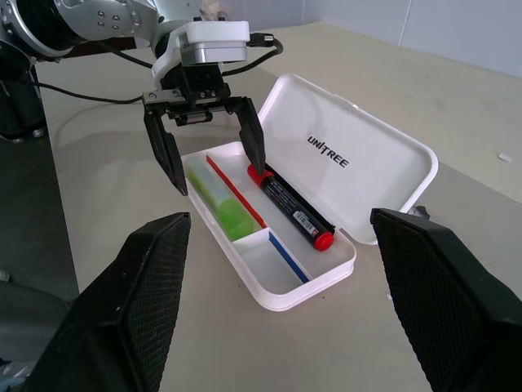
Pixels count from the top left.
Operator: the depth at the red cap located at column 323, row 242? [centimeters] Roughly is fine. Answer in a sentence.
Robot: The depth of the red cap located at column 323, row 242 is 27cm.
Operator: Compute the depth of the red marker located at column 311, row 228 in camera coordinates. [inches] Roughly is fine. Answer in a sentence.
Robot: From where the picture was taken, the red marker located at column 311, row 228 is about 11in away.
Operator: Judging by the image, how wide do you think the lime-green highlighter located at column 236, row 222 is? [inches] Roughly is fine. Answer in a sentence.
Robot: The real-world width of the lime-green highlighter located at column 236, row 222 is close to 1in.
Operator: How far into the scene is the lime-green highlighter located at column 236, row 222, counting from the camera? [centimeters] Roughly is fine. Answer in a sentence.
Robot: From the viewpoint of this photo, the lime-green highlighter located at column 236, row 222 is 29cm away.
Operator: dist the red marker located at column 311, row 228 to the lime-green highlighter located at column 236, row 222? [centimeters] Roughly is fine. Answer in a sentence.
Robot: The red marker located at column 311, row 228 and the lime-green highlighter located at column 236, row 222 are 7cm apart.
